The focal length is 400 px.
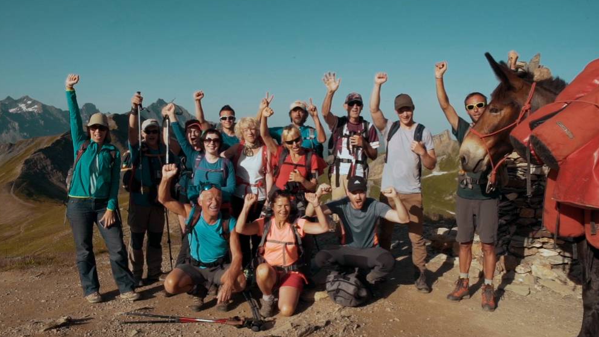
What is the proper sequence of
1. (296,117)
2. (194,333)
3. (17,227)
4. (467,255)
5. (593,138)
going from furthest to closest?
(17,227) > (296,117) > (467,255) > (194,333) > (593,138)

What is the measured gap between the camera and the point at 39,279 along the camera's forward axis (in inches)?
318

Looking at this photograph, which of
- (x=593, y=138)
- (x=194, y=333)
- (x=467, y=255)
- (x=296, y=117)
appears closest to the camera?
(x=593, y=138)

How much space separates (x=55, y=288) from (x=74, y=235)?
1.86 m

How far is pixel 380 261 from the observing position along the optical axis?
19.3ft

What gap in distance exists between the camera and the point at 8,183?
7835 centimetres

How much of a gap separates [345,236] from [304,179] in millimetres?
1088

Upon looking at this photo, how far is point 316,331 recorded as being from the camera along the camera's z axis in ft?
16.1

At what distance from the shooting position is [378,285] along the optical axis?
6672 mm

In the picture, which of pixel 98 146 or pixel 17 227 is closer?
pixel 98 146

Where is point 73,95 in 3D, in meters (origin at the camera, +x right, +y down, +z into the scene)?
(-3.50, -1.14, 6.25)

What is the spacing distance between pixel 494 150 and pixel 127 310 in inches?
217

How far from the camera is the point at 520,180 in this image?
333 inches

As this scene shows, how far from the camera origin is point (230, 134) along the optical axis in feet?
25.1

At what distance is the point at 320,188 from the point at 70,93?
162 inches

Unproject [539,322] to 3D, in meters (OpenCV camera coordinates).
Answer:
(3.19, 2.05, 5.38)

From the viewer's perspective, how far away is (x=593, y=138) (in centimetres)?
361

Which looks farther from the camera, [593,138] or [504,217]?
[504,217]

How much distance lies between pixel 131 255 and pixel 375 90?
509 centimetres

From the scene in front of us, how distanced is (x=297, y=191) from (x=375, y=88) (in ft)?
7.02

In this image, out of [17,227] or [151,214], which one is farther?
[17,227]

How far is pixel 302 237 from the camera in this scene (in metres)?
6.01

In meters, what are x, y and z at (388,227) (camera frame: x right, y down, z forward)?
(1.48, 0.99, 6.70)
